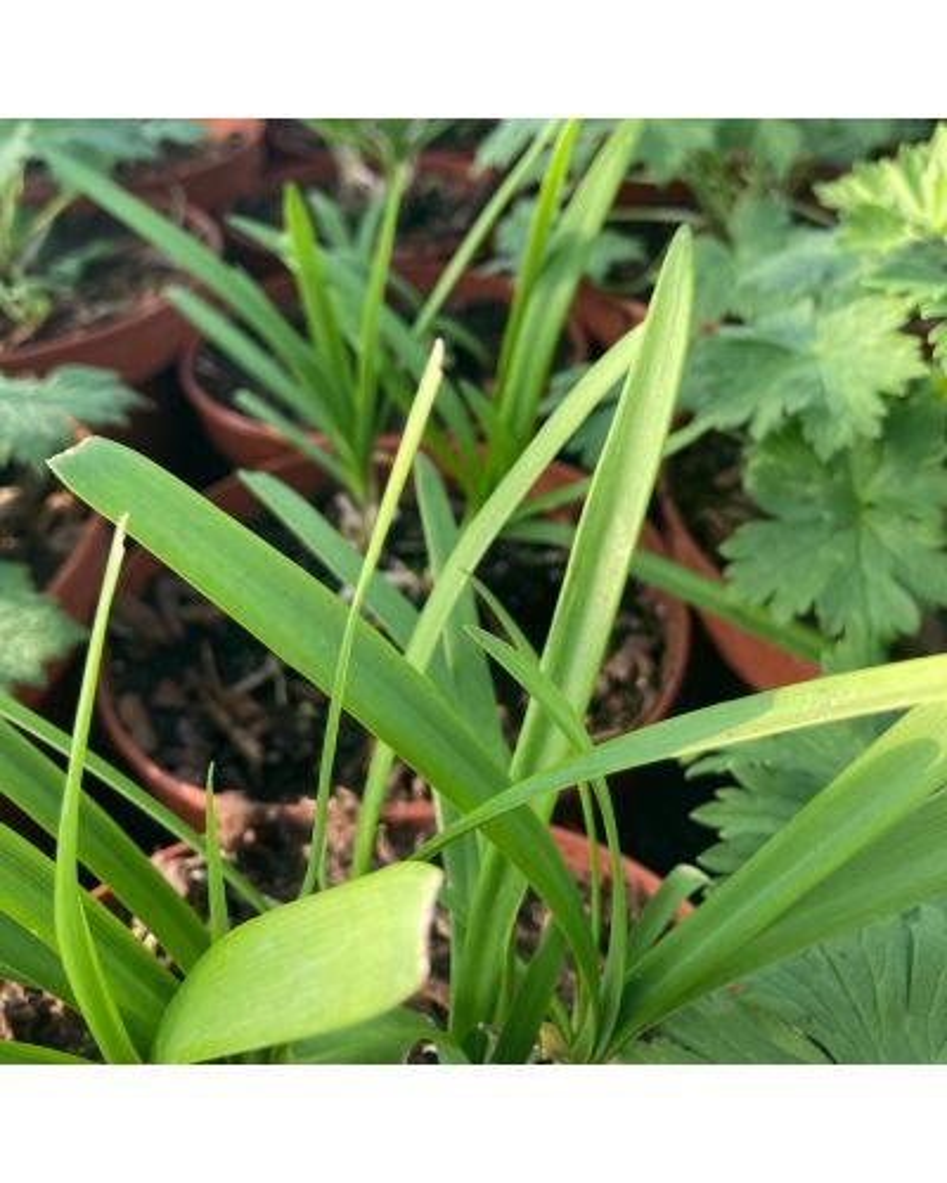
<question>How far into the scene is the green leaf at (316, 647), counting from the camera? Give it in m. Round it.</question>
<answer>It's roughly 0.28 m from the lens.</answer>
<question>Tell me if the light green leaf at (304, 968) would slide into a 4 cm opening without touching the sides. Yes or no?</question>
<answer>yes</answer>
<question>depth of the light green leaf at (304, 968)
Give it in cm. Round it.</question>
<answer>About 25 cm.</answer>
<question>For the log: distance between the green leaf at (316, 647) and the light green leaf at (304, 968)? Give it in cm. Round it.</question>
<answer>Close to 5 cm.</answer>
